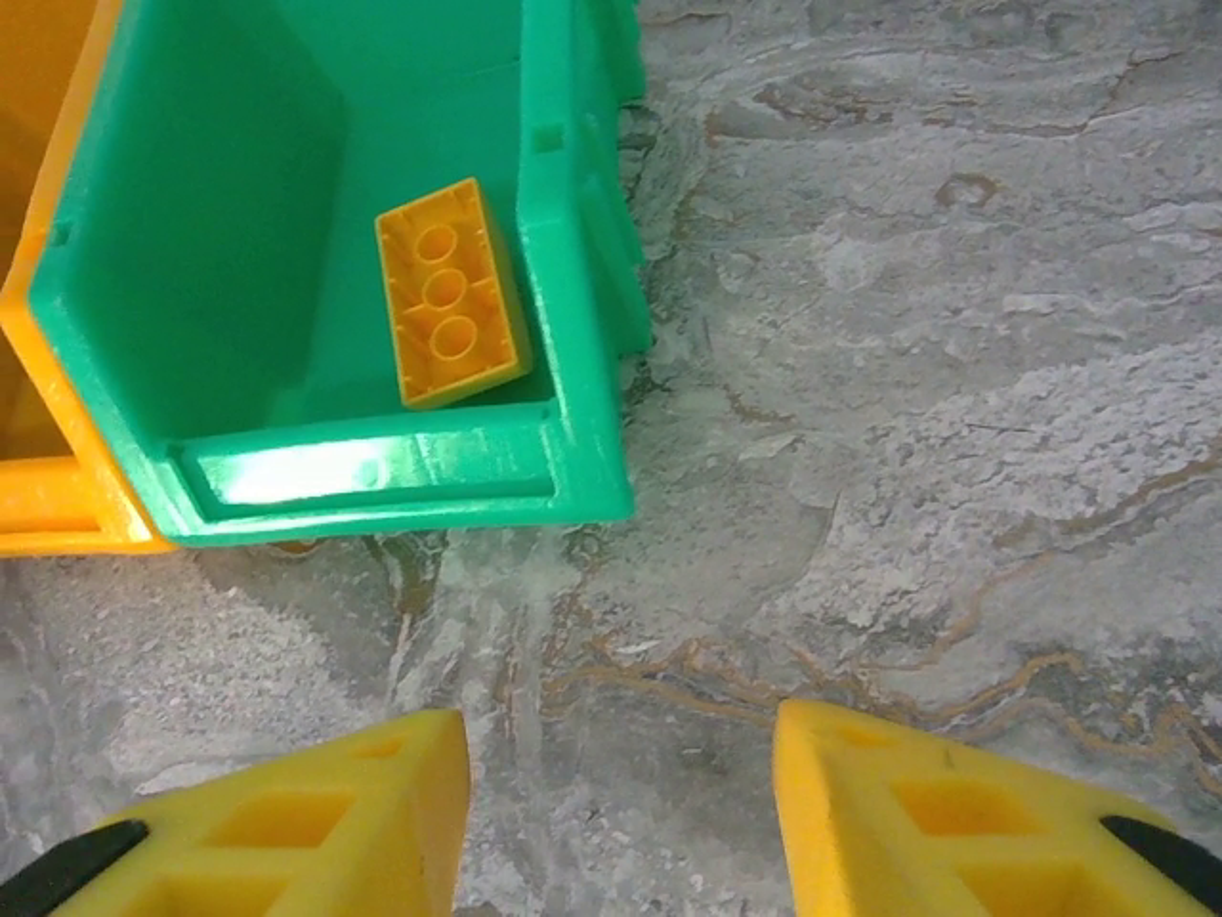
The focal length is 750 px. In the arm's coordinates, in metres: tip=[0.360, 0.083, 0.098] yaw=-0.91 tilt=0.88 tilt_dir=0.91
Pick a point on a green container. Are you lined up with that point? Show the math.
Green container: at (382, 478)
Spot straight below the gripper: (725, 756)
Error right in the picture ≈ -0.067 m
Error up in the picture ≈ 0.059 m
Picture right, in the arm's axes = (cos(yaw), sin(yaw)) = (cos(-0.91), sin(-0.91)) = (0.614, -0.790)
Picture up, in the arm's axes = (-sin(yaw), cos(yaw)) = (0.790, 0.614)
Move = error right * picture right + error up * picture up = -0.067 * (0.614, -0.790) + 0.059 * (0.790, 0.614) = (0.005, 0.089) m
Target = tip + move = (0.360, 0.083) + (0.005, 0.089) = (0.365, 0.172) m
Length of the move = sqrt(0.005^2 + 0.089^2) = 0.089 m
Lined up (within 0.02 m)? 0.089 >= 0.02, so no
